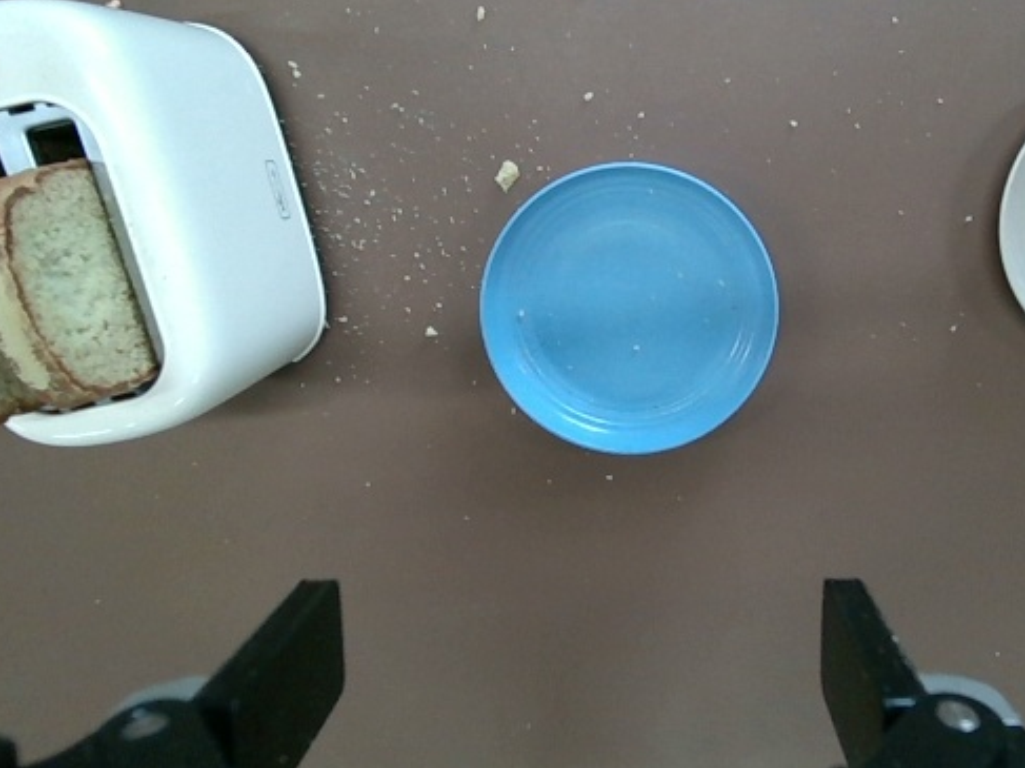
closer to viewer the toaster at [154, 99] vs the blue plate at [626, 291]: The toaster.
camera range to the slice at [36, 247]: 36.9cm.
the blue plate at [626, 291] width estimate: 19.7cm.
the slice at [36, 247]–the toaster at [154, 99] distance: 8.9cm.
